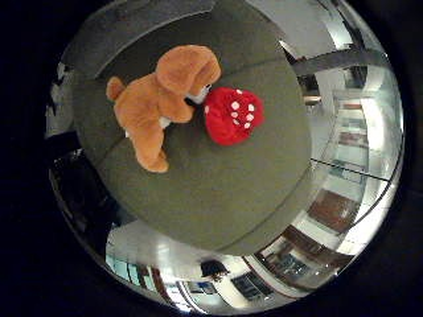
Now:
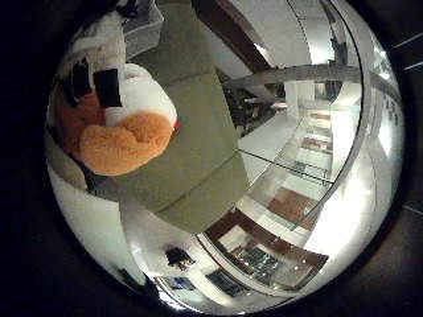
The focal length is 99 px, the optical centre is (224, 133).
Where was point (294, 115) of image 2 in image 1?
[330, 108]
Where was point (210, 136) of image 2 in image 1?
[292, 147]
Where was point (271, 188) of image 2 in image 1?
[312, 190]
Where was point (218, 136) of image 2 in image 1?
[298, 146]
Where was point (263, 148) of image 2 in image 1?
hidden
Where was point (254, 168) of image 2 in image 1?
hidden
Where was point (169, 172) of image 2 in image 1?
[243, 207]
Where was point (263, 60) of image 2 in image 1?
[287, 51]
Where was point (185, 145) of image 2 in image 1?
[268, 167]
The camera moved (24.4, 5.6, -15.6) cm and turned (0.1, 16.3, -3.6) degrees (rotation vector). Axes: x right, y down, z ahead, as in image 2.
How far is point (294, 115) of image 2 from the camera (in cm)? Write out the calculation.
In image 1: (330, 108)
Lens distortion: too large to triangulate
Depth by eye ≈ 431.3 cm
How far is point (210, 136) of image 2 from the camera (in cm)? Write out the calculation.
In image 1: (292, 147)
Lens distortion: too large to triangulate
Depth by eye ≈ 57.4 cm
